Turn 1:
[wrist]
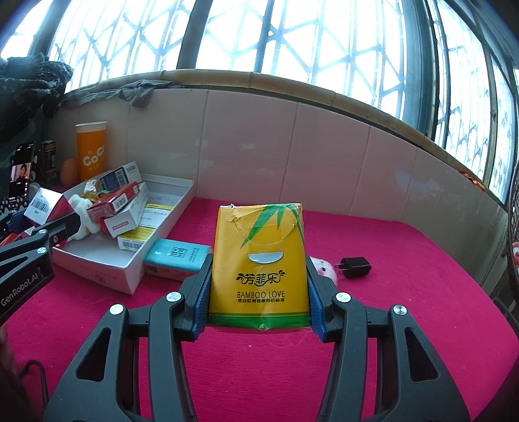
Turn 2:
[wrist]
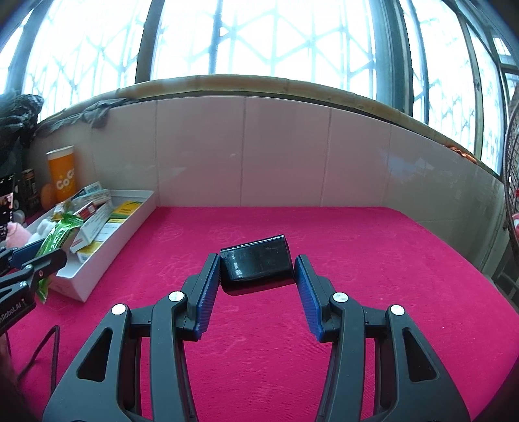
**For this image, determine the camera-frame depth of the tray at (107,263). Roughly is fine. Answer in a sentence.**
From where the picture was taken, the tray at (107,263) is about 9 inches away.

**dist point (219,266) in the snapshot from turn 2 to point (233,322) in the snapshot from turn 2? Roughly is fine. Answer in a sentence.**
The Euclidean distance from point (219,266) in the snapshot from turn 2 to point (233,322) in the snapshot from turn 2 measures 4 inches.

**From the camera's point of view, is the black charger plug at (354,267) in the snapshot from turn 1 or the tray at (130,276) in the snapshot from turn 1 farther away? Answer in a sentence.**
Ranking the tray at (130,276) in the snapshot from turn 1 and the black charger plug at (354,267) in the snapshot from turn 1 by depth, the farther comes out as the black charger plug.

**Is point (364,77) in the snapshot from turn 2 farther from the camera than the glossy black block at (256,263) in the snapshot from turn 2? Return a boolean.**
True

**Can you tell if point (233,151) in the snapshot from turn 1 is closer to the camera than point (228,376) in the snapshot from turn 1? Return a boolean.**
False

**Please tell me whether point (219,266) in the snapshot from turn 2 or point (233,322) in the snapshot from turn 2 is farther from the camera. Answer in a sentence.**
In terms of distance to the camera, between point (219,266) in the snapshot from turn 2 and point (233,322) in the snapshot from turn 2 the larger belongs to point (233,322) in the snapshot from turn 2.

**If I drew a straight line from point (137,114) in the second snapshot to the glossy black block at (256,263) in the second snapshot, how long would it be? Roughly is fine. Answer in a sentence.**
The Euclidean distance from point (137,114) in the second snapshot to the glossy black block at (256,263) in the second snapshot measures 17 inches.

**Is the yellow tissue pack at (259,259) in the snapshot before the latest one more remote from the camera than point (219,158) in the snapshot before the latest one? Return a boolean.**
False

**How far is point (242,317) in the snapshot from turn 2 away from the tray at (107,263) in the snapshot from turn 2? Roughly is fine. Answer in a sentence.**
The tray at (107,263) in the snapshot from turn 2 lies at a distance from point (242,317) in the snapshot from turn 2 of about 8 inches.

